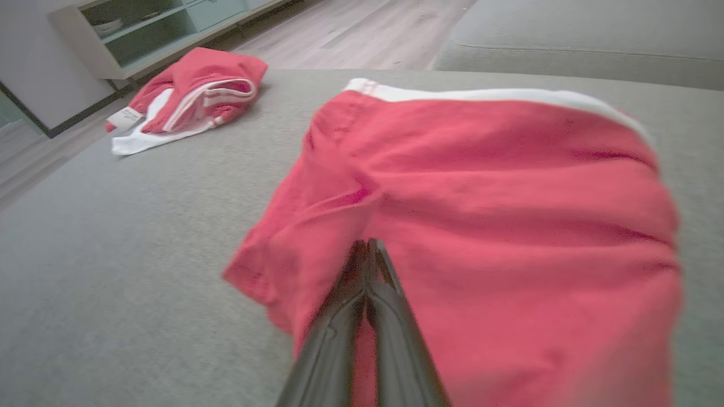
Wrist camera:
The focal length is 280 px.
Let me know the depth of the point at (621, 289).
Depth: 7.9 centimetres.
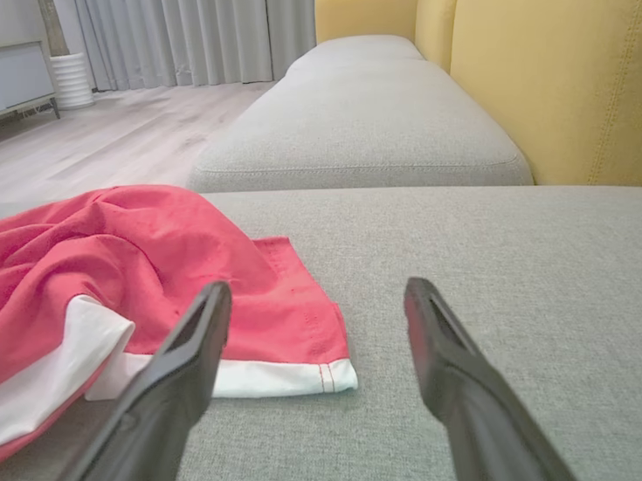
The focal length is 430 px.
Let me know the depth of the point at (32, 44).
Depth: 271.5 centimetres.
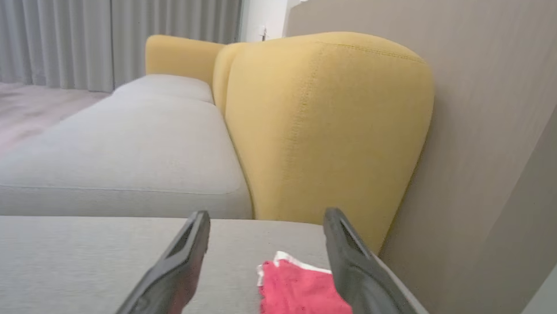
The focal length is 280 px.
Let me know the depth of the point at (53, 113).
Depth: 218.7 centimetres.
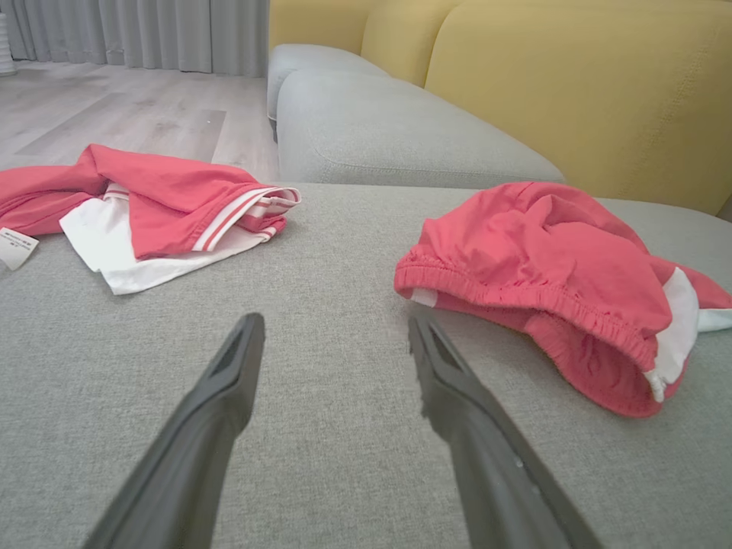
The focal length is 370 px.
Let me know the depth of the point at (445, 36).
Depth: 151.2 centimetres.
